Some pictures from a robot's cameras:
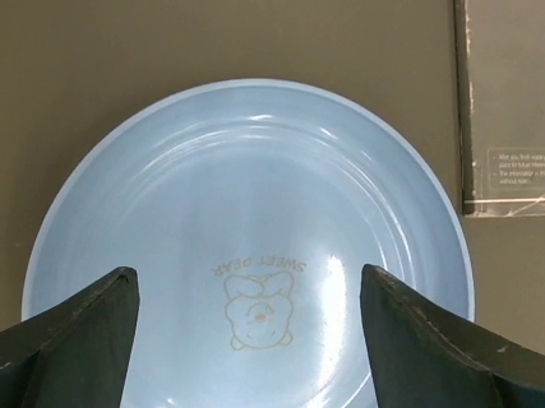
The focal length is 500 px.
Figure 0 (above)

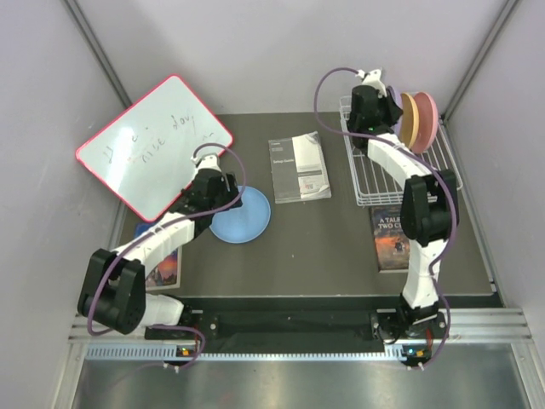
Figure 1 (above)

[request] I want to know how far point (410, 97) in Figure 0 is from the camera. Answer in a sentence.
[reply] From the look of it, point (410, 97) in Figure 0 is 26.2 cm from the camera.
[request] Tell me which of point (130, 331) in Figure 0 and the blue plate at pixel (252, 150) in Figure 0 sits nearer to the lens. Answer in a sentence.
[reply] Depth-wise, of point (130, 331) in Figure 0 and the blue plate at pixel (252, 150) in Figure 0, the nearer is point (130, 331) in Figure 0.
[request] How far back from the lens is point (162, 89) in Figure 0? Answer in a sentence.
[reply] The z-distance from the camera to point (162, 89) in Figure 0 is 23.1 cm.
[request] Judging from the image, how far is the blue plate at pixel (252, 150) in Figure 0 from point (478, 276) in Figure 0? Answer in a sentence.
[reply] From the blue plate at pixel (252, 150) in Figure 0 to point (478, 276) in Figure 0 it is 14.0 cm.
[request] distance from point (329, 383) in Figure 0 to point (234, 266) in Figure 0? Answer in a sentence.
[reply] Measured in 3D, the distance from point (329, 383) in Figure 0 to point (234, 266) in Figure 0 is 7.2 cm.
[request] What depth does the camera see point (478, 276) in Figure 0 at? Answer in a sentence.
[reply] Measured from the camera, point (478, 276) in Figure 0 is 27.0 cm away.
